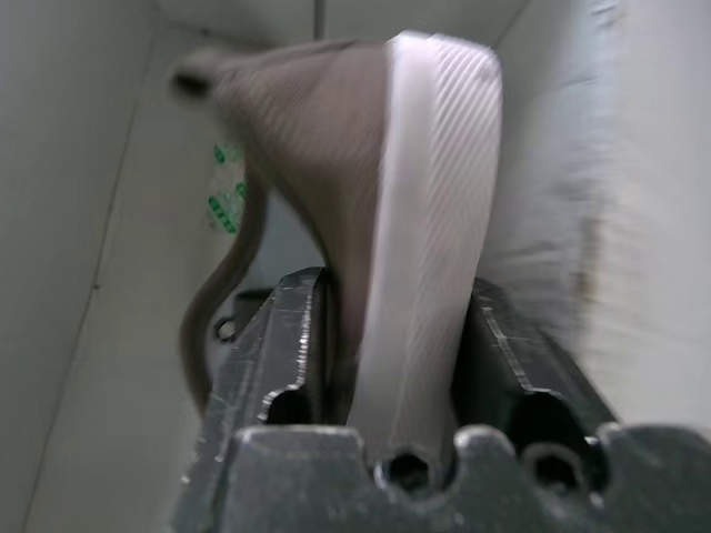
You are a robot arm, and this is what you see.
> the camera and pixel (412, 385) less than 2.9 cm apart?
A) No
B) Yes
A
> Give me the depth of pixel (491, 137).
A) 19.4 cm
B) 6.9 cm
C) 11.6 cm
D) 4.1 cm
B
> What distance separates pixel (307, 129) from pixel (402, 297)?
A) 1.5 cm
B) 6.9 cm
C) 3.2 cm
C
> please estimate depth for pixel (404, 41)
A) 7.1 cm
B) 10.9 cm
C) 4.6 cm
A
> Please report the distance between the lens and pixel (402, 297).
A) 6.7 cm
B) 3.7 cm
A
